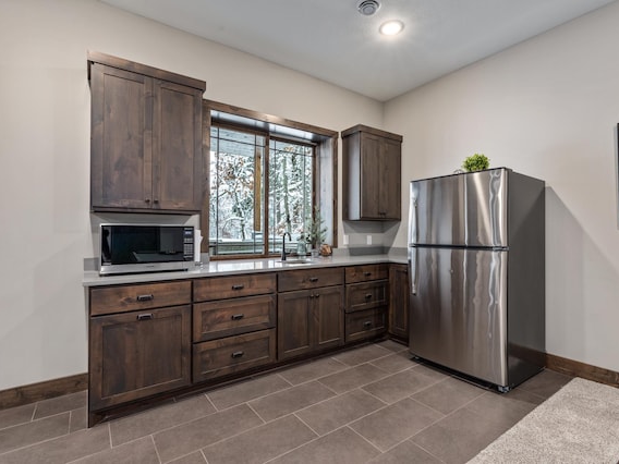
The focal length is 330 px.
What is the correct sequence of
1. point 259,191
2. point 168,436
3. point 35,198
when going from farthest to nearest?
point 259,191
point 35,198
point 168,436

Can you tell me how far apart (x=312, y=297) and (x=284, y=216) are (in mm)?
1203

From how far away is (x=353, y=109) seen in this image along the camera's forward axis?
438cm

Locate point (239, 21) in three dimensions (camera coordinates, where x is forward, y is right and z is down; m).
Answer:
(2.90, -0.62, -1.85)

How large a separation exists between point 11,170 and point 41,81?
27.6 inches

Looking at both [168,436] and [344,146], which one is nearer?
[168,436]

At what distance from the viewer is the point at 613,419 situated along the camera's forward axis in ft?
7.14

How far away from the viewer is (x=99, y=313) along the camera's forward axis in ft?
7.01

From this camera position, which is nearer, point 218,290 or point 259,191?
point 218,290

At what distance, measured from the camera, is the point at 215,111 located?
10.6ft

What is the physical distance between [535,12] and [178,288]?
3.66 metres

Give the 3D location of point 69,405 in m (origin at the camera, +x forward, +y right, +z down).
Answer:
(2.36, -1.71, 1.24)

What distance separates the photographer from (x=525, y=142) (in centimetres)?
319

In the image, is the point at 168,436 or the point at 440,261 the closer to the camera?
the point at 168,436

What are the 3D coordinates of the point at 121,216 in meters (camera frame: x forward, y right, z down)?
(2.72, -1.54, -0.13)

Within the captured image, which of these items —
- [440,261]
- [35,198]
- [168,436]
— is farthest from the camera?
[440,261]

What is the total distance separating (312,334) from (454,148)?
2.62 metres

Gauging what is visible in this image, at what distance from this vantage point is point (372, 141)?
4102 millimetres

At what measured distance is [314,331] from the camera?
3168 mm

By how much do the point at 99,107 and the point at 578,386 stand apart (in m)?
4.24

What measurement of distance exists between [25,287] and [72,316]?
37cm

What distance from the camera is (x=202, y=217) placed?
124 inches

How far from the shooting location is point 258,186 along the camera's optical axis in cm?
374
